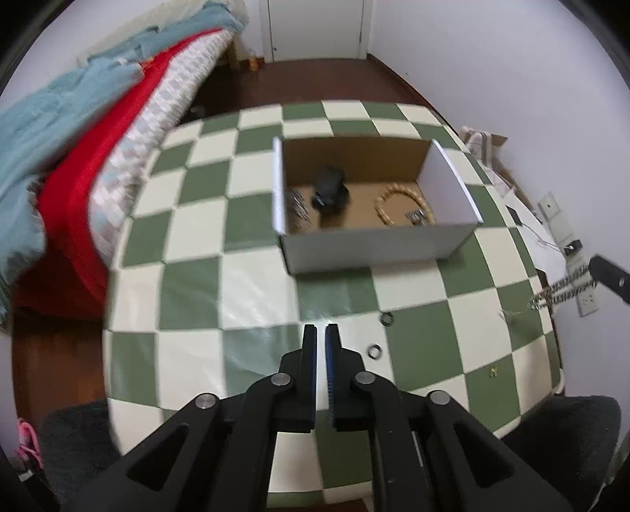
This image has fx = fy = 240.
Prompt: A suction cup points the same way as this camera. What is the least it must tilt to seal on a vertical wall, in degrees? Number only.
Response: 63

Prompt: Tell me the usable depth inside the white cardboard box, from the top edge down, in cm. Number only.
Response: 7.1

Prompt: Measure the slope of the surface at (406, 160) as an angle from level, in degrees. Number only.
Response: 86

